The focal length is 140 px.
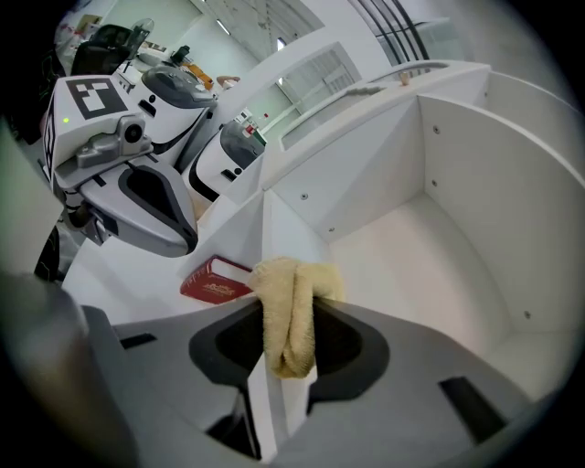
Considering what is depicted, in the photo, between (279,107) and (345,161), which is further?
(279,107)

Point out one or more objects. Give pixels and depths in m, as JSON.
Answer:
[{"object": "red book", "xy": [217, 281], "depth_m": 0.355}, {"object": "cloth", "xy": [290, 310], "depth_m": 0.089}]

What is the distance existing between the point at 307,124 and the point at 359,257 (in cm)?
36.2

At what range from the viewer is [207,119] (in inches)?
37.68

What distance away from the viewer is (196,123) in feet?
2.672

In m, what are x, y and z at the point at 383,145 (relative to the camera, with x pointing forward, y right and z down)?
(0.188, 0.155, -0.147)

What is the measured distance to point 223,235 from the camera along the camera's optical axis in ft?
0.996

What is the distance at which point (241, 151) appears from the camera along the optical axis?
2.689 ft

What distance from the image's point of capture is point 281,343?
3.25 inches

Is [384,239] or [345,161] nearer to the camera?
[345,161]

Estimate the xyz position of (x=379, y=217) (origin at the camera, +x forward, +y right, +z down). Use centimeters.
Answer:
(32.7, 22.9, -3.8)

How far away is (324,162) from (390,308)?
0.305 m

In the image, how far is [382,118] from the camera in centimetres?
15.4

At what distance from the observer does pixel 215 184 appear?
92.8 centimetres

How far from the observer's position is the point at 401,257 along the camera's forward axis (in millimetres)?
256

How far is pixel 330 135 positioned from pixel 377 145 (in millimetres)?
88

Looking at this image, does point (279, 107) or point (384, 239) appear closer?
point (384, 239)

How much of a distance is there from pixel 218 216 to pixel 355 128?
55.5cm
